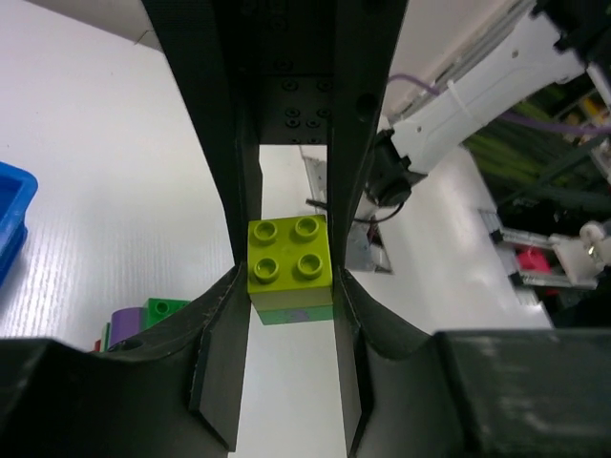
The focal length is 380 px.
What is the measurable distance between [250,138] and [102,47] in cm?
47.0

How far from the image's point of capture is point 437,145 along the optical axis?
444 millimetres

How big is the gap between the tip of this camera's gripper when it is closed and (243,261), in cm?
2.0

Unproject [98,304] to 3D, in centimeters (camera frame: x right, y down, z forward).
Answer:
(-19.7, 7.1, 34.7)

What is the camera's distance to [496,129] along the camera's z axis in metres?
3.99

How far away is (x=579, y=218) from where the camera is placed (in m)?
2.51

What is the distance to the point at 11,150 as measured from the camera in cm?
37.0

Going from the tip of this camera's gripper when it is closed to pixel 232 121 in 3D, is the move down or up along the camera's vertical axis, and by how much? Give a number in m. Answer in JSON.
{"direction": "up", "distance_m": 0.058}

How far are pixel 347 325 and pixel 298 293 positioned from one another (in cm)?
4.6

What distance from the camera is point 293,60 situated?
14.5cm

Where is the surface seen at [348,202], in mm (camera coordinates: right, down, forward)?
(16, -11, 149)

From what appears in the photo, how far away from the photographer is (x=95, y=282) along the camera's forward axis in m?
0.35

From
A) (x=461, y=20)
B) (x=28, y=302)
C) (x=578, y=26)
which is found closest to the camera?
(x=28, y=302)

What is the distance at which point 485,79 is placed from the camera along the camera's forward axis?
39.6cm

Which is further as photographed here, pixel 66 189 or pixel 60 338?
pixel 66 189

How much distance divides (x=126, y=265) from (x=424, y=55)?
2.185 feet

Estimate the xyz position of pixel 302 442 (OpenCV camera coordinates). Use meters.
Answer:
(-0.007, 0.225, 0.392)

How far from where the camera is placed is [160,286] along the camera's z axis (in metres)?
0.39

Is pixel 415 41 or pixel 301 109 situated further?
pixel 415 41

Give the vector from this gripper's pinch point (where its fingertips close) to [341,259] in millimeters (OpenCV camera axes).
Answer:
(20, -6, 9)

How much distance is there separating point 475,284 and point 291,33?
2.325 ft

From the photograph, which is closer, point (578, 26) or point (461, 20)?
point (578, 26)

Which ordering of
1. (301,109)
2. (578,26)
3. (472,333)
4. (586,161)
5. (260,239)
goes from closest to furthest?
(472,333) < (260,239) < (301,109) < (578,26) < (586,161)

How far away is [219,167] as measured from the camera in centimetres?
14.5

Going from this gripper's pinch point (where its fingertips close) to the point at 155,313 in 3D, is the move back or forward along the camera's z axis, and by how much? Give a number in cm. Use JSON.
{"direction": "forward", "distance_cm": 9.3}

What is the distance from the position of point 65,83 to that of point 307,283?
1.520 feet

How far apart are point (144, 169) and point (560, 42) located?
1.497 ft
